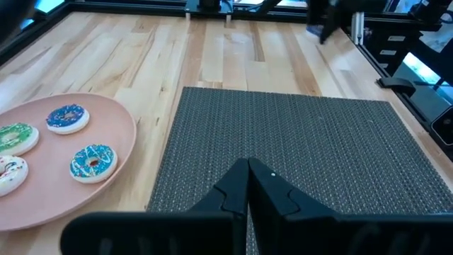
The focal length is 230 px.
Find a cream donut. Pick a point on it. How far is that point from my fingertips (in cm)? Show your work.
Where the fingertips would meet: at (249, 170), depth ~ 11.0 cm
Cream donut: at (13, 163), depth ~ 24.6 cm
Forward = object depth - fingertip depth = 24.6 - 11.0 = 13.6 cm
Right of the fingertips ~ -24.3 cm
Down from the fingertips ~ 1.8 cm
Straight-line distance = sqrt(forward**2 + right**2 + down**2) = sqrt(13.6**2 + (-24.3)**2 + 1.8**2) = 27.9 cm
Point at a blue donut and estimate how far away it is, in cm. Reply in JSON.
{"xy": [59, 120], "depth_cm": 29.6}
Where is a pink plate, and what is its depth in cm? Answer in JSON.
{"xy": [51, 194], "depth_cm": 24.1}
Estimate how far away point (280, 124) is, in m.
0.34
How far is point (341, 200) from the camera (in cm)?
26.2
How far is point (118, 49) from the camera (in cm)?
47.3
